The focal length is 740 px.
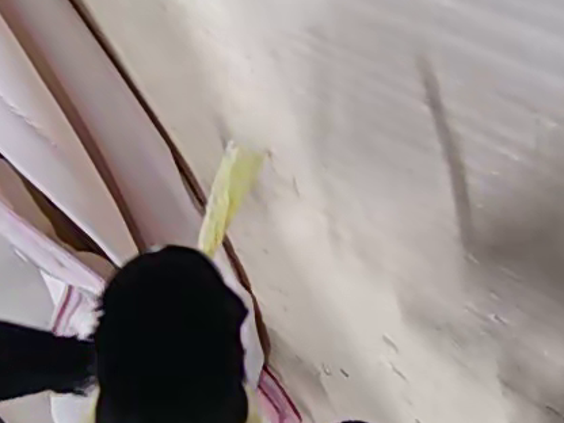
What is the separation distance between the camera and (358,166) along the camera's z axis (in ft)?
0.557

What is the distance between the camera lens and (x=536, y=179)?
120 millimetres

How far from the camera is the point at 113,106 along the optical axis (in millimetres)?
269

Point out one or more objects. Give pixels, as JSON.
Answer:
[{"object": "cord", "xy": [228, 194]}]

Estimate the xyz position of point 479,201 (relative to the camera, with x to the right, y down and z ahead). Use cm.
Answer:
(3.7, -0.2, 13.6)

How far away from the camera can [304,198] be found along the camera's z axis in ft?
0.675

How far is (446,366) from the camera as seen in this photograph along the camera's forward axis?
187mm

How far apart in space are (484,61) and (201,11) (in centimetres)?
9.8

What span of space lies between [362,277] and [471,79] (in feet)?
0.294

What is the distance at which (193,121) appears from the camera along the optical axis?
246mm

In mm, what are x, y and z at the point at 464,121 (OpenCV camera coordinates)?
(32, -15, 128)

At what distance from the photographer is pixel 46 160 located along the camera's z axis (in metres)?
0.264

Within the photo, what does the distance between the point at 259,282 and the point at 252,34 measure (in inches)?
5.11

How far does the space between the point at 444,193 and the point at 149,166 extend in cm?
14.9

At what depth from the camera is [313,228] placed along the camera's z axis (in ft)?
0.693
